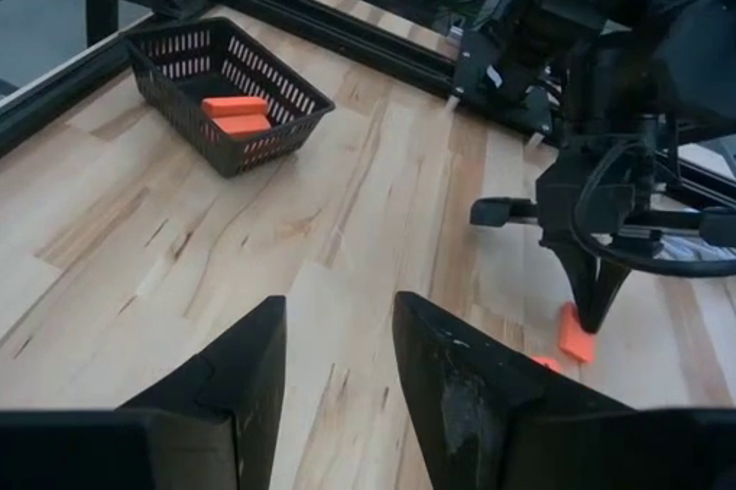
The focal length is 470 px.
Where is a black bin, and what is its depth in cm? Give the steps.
Pixel: (201, 61)
Edges: (153, 30), (291, 151)
Size in the image = sqrt((291 - 153)^2 + (151 - 30)^2) = 184 px
Real size: about 16.2 cm
Depth = focal length * real size / size in the image = 470 * 16.2 / 184 = 41.4 cm
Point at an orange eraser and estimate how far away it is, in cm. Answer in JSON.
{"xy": [577, 343], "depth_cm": 35.7}
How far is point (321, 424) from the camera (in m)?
0.27
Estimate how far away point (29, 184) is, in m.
0.33
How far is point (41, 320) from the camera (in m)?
0.27
